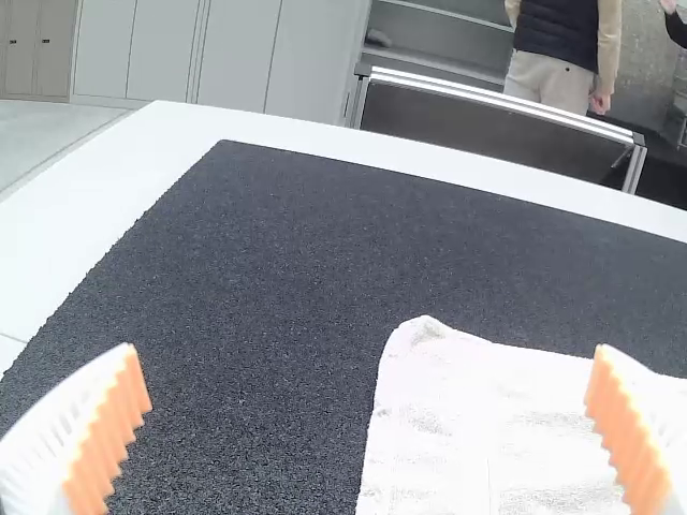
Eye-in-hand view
range offset the spot at pixel x=664, y=191 behind the spot at pixel x=549, y=28: 0.95 m
camera proximity the spot at pixel x=29, y=351 vs the spot at pixel x=506, y=63: the spot at pixel x=29, y=351
depth reading for the spot at pixel x=175, y=137: 0.87 m
lens-to-spot at pixel x=330, y=102 distance: 3.67 m
the spot at pixel x=659, y=53 depth from viewpoint: 3.84 m
est. distance the spot at pixel x=664, y=191 to the spot at pixel x=29, y=351: 3.34 m
